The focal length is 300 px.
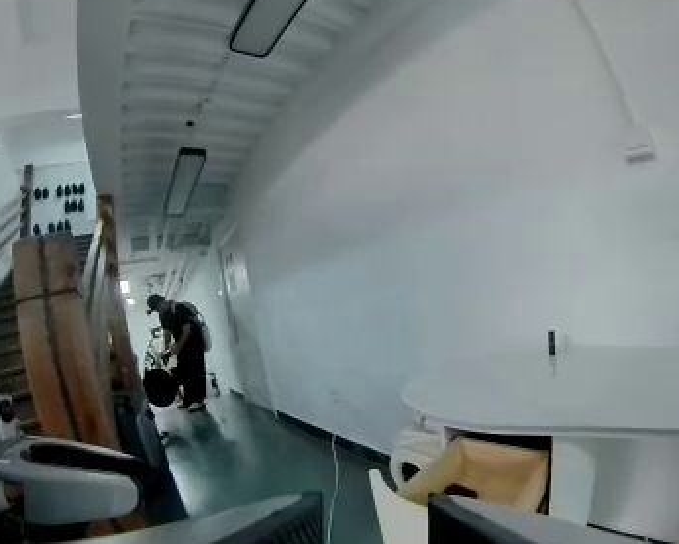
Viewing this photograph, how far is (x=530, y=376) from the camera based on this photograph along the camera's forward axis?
0.591m

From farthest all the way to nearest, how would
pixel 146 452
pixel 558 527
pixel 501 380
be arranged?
pixel 146 452 → pixel 501 380 → pixel 558 527

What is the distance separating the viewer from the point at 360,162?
1.554m

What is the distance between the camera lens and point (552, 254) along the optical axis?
0.820 meters

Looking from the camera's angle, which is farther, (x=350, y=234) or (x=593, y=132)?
(x=350, y=234)

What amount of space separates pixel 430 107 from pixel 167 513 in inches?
99.58

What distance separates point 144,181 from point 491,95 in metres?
2.893

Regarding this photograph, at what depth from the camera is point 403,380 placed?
1341mm

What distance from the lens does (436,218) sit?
1190 mm

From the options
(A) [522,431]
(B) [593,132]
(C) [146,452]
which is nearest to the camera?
(A) [522,431]

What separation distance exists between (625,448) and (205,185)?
3.668 metres

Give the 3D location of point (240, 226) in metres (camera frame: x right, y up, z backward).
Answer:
(-0.983, 0.468, -2.970)

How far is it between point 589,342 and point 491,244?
47.1 cm

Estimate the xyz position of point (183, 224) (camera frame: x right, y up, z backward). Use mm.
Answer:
(-1901, 631, -3532)

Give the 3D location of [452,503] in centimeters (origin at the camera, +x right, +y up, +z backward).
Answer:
(3.9, -8.0, -7.8)

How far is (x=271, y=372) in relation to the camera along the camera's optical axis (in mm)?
2636

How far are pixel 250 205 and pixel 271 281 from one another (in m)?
0.795

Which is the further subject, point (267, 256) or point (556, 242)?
point (267, 256)

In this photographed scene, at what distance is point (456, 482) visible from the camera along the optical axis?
540 mm

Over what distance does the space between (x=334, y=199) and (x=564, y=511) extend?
1699 millimetres

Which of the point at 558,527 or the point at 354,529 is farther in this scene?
the point at 354,529

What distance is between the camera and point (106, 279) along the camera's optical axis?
203.7 cm

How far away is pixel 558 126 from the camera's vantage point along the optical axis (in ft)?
2.608
